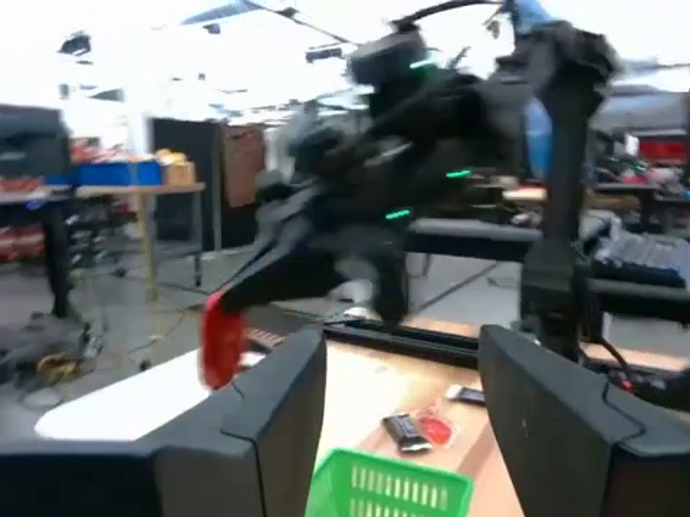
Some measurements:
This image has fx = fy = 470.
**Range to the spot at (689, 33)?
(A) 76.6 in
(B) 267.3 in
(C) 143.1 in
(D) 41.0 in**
C

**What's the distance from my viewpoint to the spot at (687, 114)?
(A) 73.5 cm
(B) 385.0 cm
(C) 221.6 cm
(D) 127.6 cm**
B

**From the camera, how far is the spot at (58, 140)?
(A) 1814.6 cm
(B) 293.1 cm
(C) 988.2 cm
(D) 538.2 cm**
B

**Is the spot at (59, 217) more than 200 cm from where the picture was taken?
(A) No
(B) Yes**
B

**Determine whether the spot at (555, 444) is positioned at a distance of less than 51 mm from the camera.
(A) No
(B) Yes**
A

